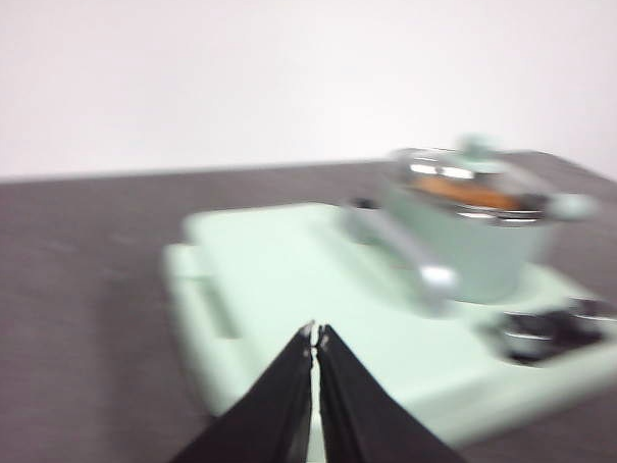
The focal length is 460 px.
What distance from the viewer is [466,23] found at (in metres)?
0.855

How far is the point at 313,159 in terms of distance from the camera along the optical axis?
2.786 feet

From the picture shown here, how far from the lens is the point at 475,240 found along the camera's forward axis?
15.24 inches

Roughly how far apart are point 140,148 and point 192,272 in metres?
0.403

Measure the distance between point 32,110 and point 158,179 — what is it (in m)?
0.182

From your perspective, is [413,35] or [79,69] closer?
[79,69]

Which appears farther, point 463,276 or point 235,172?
point 235,172

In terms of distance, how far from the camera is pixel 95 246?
1.741 ft

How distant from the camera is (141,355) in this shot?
394mm

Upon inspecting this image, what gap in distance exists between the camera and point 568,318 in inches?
15.73

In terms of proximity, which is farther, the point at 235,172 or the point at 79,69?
the point at 235,172

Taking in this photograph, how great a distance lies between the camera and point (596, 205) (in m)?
0.810

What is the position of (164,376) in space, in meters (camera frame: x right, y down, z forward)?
(-0.116, 0.117, 0.377)

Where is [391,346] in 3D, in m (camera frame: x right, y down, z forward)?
(0.055, 0.077, 0.309)

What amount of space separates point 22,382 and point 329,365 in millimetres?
353

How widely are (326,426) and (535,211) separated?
34.2 centimetres

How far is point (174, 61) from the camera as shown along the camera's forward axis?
2.200 ft
